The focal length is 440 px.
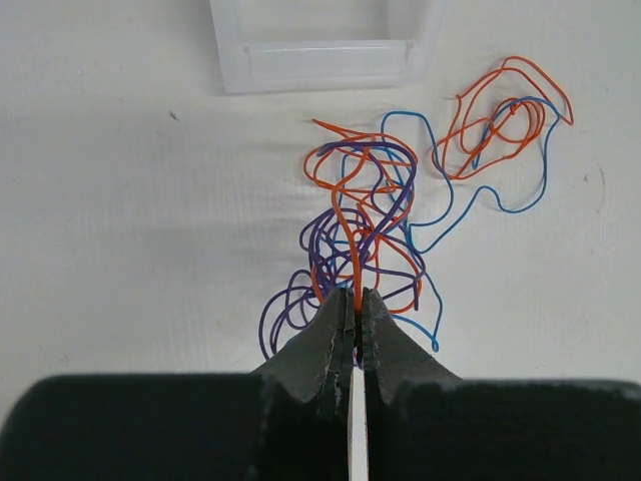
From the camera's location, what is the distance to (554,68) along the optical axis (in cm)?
30.2

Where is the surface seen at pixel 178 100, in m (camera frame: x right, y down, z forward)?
(-0.084, -0.083, 0.268)

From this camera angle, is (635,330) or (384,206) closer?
(384,206)

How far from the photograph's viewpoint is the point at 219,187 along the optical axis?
27.8 centimetres

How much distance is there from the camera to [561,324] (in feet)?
1.084

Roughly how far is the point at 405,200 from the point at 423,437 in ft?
0.893

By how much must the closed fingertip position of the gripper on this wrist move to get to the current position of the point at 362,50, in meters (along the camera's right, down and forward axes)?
(0.009, -0.124, 0.089)

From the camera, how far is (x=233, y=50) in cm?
22.8

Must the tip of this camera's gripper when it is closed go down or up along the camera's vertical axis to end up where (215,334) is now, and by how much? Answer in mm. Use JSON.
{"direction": "down", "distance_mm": 41}

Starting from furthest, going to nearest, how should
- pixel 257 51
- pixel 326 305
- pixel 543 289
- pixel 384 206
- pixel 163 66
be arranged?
pixel 543 289 → pixel 384 206 → pixel 163 66 → pixel 257 51 → pixel 326 305

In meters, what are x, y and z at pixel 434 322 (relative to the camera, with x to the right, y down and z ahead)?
(0.084, 0.060, 0.313)

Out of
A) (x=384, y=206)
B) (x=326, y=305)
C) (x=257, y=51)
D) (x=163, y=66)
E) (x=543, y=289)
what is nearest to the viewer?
(x=326, y=305)

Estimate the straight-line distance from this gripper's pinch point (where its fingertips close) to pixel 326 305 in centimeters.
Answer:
2.7

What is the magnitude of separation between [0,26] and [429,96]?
24.9 cm

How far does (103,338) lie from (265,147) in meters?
0.154

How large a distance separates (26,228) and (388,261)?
21.9 cm

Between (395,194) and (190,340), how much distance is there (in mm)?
164

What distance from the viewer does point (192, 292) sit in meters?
0.283

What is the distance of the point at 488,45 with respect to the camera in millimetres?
293

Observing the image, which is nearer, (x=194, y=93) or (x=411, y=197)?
(x=194, y=93)

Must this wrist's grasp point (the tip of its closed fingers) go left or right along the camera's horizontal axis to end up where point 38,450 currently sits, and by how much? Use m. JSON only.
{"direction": "left", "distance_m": 0.034}

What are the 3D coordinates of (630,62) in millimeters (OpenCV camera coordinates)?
(239, -138, 312)

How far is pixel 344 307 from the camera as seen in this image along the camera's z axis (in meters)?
0.121

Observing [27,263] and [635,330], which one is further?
[635,330]

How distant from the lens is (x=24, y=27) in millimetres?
253

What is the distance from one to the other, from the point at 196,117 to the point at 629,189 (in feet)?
1.079

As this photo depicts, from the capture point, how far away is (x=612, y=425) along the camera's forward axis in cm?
2.9
